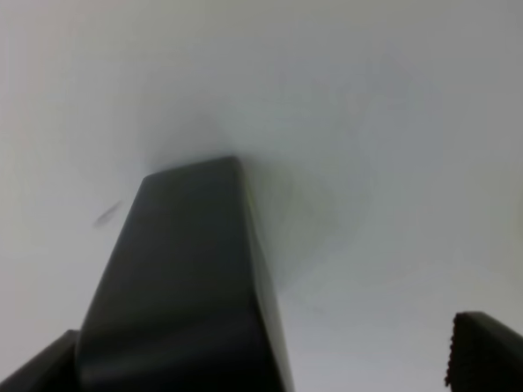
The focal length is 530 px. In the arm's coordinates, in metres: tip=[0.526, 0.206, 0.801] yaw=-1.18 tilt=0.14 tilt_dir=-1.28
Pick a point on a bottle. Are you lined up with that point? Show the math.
Bottle: pixel (186, 288)
Where the gripper would land: (260, 207)
Offset right in the picture ≈ -0.022 m
Offset up in the picture ≈ 0.025 m (measured parallel to the ground, though from here the point appears below the landing spot)
Picture right, in the arm's axes = (cos(yaw), sin(yaw)) = (cos(-1.18), sin(-1.18)) = (0.381, -0.925)
Picture up, in the arm's axes = (-sin(yaw), cos(yaw)) = (0.925, 0.381)
Move = offset right · picture right + offset up · picture up = -0.022 · (0.381, -0.925) + 0.025 · (0.925, 0.381) = (0.015, 0.030) m
New position = tip + move = (0.526, 0.206) + (0.015, 0.030) = (0.541, 0.236) m
Distance to move = √(0.015² + 0.030²) = 0.034 m
Lined up (within 0.02 m)? 0.034 ≥ 0.02, so no
